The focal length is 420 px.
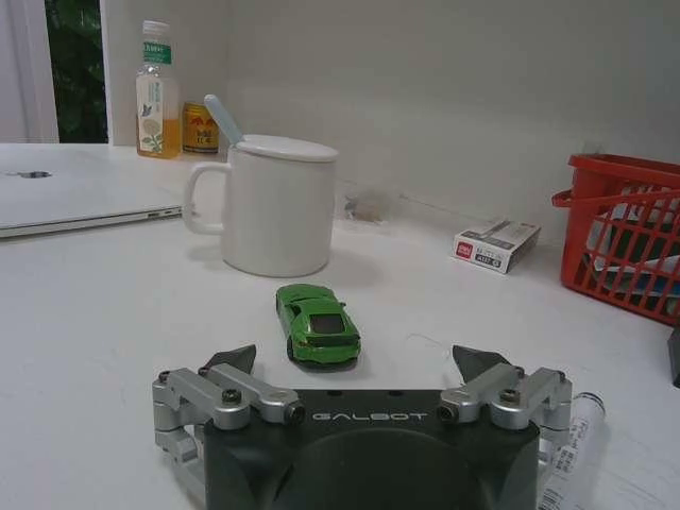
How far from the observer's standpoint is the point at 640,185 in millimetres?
317

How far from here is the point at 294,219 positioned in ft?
1.01

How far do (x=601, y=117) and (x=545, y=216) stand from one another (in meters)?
0.13

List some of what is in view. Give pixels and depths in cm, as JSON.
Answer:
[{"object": "red basket", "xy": [628, 234], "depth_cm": 33.4}, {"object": "lidded white mug", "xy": [273, 207], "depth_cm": 30.1}, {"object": "silver laptop", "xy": [80, 189], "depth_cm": 43.4}, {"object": "green toy car", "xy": [318, 326], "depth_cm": 22.1}]

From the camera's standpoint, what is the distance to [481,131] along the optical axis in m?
0.56

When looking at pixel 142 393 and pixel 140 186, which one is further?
pixel 140 186

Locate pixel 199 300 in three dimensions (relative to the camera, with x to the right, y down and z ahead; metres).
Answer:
(-0.089, 0.027, 0.273)

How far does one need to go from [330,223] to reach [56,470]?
0.778 feet

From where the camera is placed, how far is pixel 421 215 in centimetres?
56.2

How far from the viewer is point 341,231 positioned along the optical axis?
45.6 cm

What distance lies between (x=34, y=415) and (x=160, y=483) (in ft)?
0.21

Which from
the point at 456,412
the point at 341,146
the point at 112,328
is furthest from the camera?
the point at 341,146

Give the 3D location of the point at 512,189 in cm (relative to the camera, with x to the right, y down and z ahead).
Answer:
(23.3, -9.0, 54.3)

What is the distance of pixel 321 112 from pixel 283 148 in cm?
46.4

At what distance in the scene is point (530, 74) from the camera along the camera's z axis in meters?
0.50

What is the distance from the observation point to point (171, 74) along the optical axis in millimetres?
666

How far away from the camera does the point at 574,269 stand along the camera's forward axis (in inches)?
14.54

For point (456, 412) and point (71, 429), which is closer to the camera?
point (456, 412)
